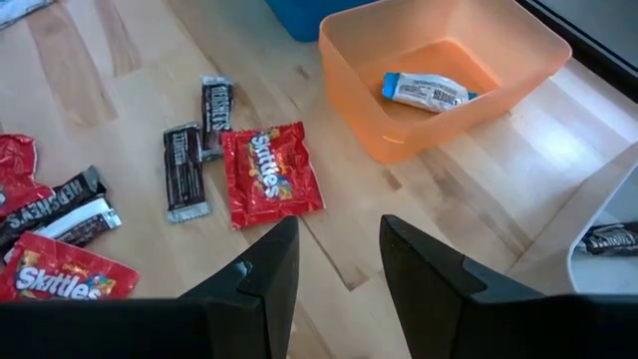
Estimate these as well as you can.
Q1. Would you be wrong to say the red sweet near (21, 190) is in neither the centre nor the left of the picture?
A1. Yes

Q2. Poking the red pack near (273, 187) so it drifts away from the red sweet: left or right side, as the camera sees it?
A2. Left

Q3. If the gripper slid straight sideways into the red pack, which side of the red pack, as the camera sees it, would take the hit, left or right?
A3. Right

